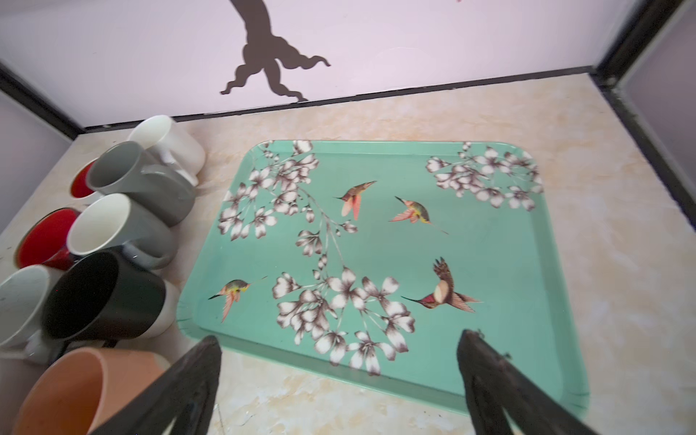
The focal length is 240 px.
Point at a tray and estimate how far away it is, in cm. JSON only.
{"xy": [356, 311], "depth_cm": 29.4}
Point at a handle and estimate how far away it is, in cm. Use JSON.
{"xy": [168, 157], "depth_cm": 39.3}
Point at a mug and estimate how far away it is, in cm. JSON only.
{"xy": [117, 165], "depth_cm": 36.8}
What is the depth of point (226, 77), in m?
0.52
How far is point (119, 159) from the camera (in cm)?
36.7
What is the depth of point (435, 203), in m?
0.34
